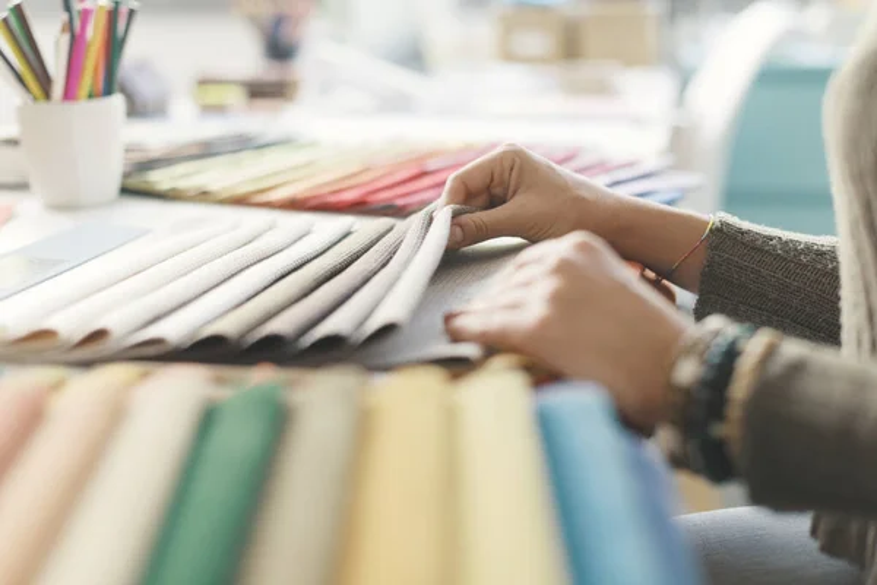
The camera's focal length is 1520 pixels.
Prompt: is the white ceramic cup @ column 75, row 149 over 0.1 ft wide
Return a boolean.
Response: true

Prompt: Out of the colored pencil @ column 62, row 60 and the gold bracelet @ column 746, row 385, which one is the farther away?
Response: the colored pencil

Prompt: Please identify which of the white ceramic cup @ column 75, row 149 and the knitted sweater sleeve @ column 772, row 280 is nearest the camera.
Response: the knitted sweater sleeve

